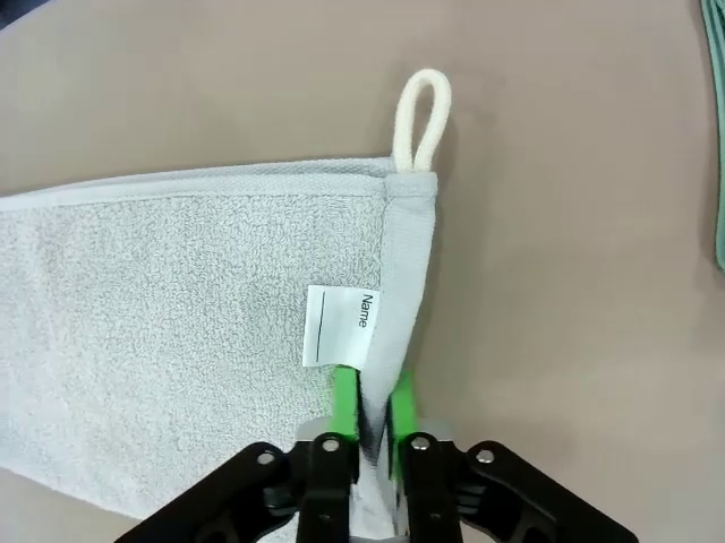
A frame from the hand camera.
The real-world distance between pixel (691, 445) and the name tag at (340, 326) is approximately 20.2 cm.
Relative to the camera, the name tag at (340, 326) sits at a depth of 14.8 cm.
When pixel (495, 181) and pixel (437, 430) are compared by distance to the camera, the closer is pixel (437, 430).
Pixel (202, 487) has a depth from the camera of 8.3 cm.
